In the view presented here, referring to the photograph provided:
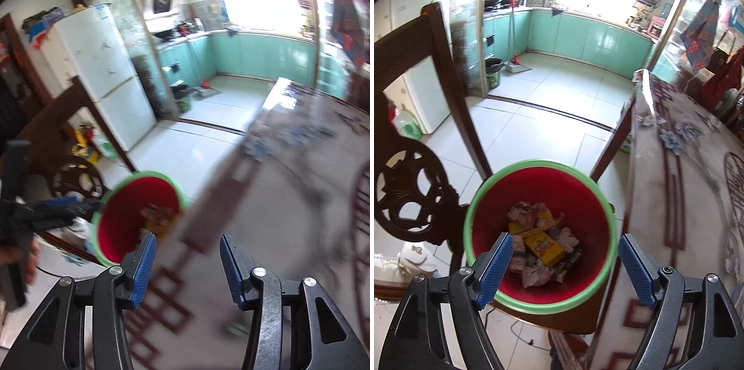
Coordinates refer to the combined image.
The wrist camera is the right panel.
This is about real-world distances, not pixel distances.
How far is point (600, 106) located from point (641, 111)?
4.262 feet

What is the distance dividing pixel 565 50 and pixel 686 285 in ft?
8.886

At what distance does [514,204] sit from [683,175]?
341 mm

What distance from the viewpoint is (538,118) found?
1.306 m

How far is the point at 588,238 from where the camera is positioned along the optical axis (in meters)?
0.371

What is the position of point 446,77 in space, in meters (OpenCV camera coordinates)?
(-0.195, -0.185, 0.213)

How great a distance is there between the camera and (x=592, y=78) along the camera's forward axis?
5.905 feet

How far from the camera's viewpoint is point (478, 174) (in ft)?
3.343

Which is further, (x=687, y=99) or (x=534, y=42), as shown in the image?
(x=534, y=42)

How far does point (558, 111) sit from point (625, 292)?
1430 millimetres

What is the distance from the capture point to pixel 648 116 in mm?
326

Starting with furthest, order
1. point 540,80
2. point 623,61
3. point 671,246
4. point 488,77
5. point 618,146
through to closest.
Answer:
point 623,61 → point 540,80 → point 488,77 → point 618,146 → point 671,246

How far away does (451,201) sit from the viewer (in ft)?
1.040

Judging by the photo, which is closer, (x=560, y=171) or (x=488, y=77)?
(x=560, y=171)

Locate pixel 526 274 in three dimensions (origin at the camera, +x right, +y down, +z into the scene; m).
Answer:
(-0.073, 0.196, 0.346)

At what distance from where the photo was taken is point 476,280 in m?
0.068

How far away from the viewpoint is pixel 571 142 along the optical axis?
122.4 centimetres

